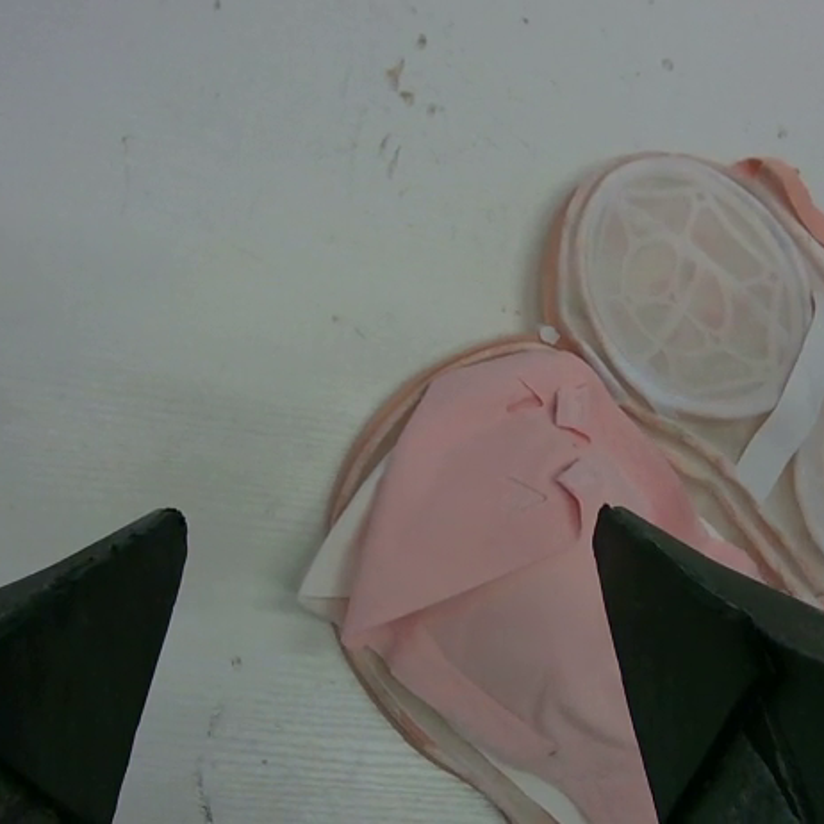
The bra at (391,539) within 0.2 m of the fingers' ends?
yes
